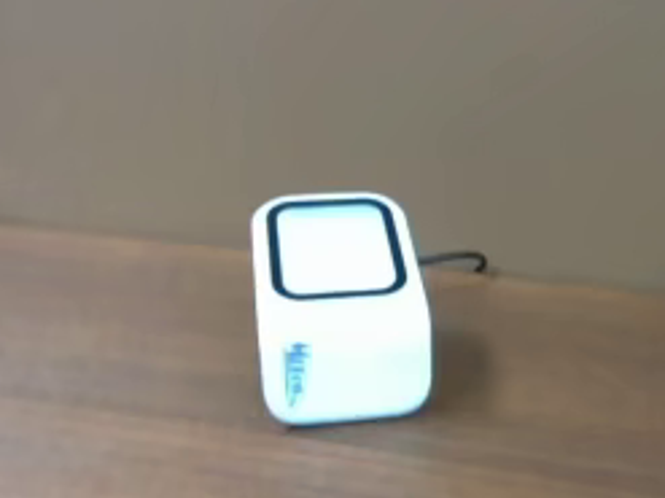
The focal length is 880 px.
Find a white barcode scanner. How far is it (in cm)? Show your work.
Position in the image: (340, 297)
Edges: (256, 313), (425, 301)
Size in pixels = √((425 − 256)² + (313 − 301)²) = 169 px
Real size ≈ 8.9 cm
Distance = focal length × real size / size in pixels = 880 × 8.9 / 169 = 46.3 cm
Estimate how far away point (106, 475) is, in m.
0.427
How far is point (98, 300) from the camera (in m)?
0.602
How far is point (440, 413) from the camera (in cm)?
48.3
